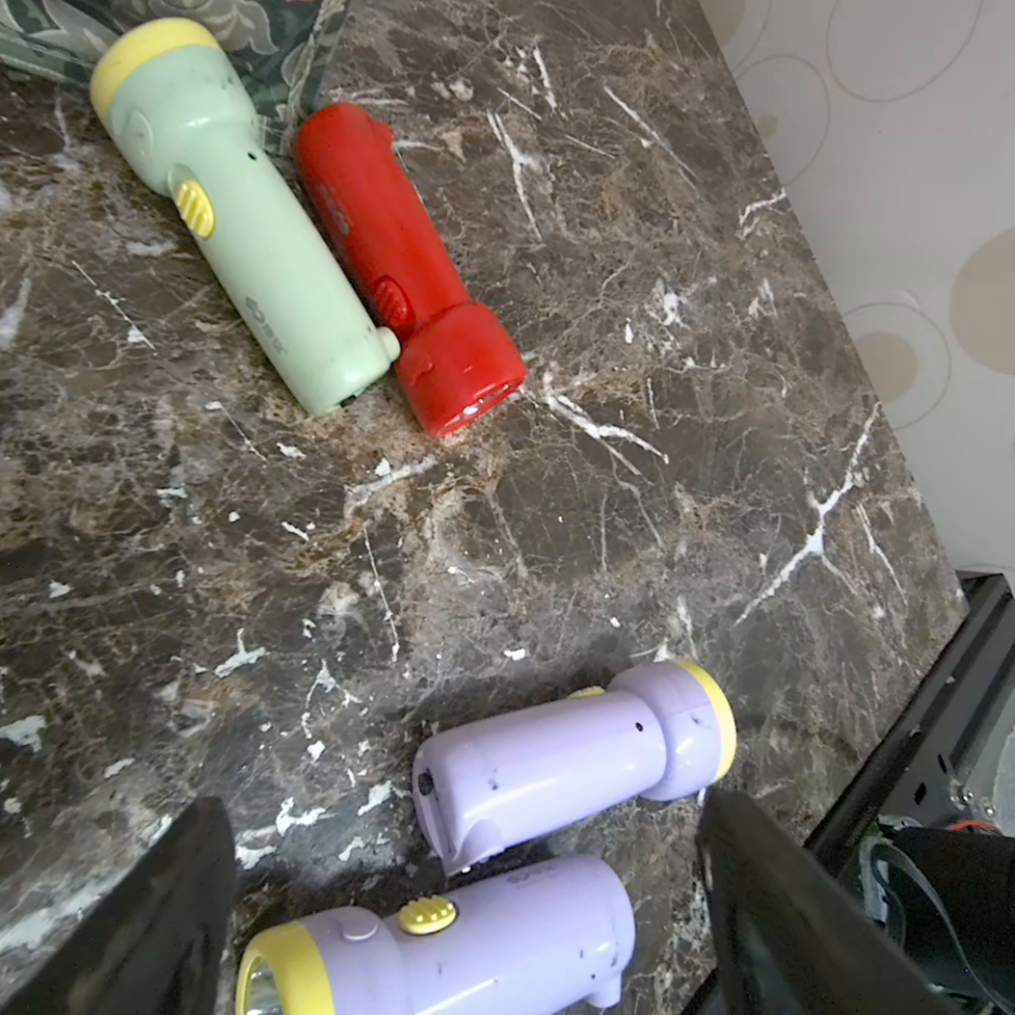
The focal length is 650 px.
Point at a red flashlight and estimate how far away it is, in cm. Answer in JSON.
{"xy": [399, 256], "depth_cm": 23.8}
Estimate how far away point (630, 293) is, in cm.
36.4
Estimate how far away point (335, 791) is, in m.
0.206
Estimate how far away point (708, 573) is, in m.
0.333
